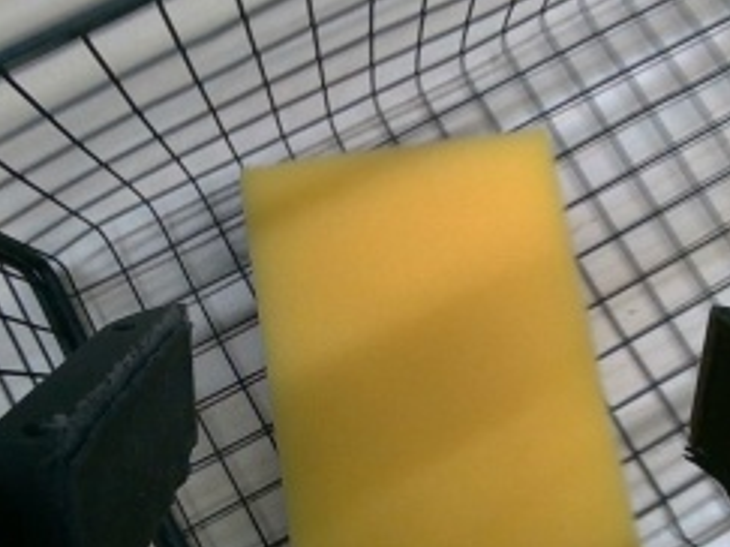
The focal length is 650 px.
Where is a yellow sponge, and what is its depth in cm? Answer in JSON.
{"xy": [464, 545], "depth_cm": 12.7}
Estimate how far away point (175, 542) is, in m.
0.156
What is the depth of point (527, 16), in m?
0.175
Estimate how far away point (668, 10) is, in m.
0.183
